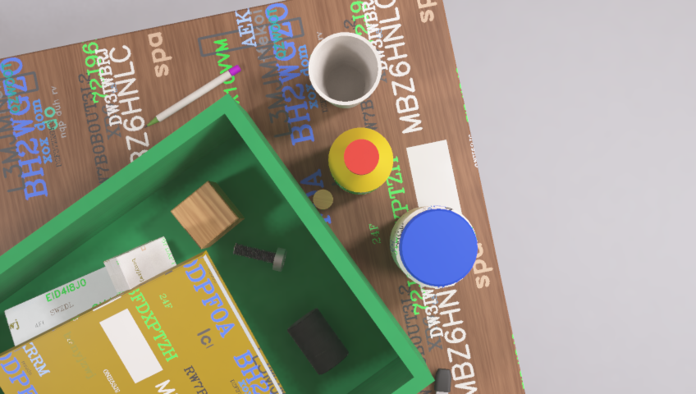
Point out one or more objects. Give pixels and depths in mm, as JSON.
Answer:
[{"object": "bolt", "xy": [263, 255], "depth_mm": 746}, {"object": "coin", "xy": [322, 199], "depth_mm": 765}]

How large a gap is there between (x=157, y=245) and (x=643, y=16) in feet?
4.31

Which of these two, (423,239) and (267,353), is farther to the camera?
(267,353)

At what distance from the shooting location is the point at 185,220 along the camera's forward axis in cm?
71.8

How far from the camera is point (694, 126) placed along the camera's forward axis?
1619mm

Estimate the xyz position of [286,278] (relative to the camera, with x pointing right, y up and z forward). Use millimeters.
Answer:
(-61, -82, 762)

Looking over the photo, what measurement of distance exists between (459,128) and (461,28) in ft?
2.99

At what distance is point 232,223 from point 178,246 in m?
0.08

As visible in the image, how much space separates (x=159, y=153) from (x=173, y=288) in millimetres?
115

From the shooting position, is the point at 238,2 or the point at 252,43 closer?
the point at 252,43

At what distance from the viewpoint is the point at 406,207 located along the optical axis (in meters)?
0.77

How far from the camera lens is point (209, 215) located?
0.72 m

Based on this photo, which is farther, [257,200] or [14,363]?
[257,200]

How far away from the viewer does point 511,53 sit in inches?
63.89

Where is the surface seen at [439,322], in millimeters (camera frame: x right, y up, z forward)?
(92, -125, 764)

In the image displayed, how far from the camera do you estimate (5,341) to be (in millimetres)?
761

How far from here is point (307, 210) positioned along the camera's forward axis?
64.7 centimetres

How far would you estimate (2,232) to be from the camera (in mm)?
766
